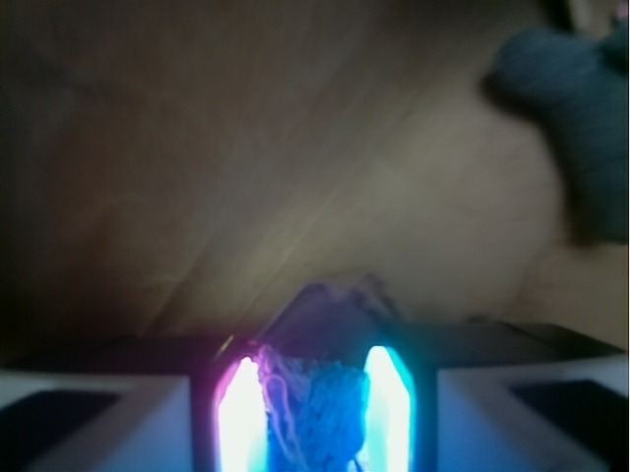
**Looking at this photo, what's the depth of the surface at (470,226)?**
around 3.9 in

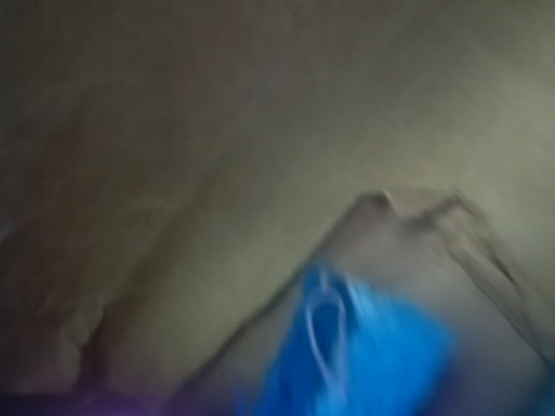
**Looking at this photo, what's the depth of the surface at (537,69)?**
around 3.9 in

